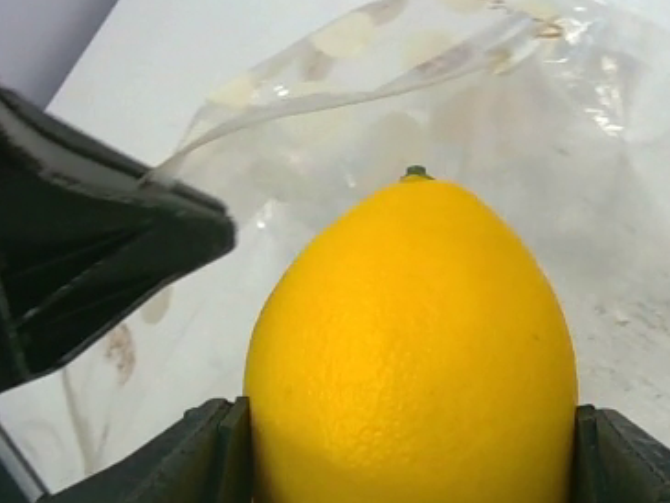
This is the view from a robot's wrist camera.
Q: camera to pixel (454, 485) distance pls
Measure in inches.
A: roughly 4.6 in
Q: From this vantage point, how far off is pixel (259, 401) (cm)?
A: roughly 13.6 cm
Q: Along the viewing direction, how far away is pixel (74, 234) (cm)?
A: roughly 21.6 cm
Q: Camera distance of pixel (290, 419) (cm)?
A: roughly 12.8 cm
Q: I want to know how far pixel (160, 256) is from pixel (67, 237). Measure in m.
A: roughly 0.033 m
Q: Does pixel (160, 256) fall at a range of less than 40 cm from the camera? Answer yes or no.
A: yes
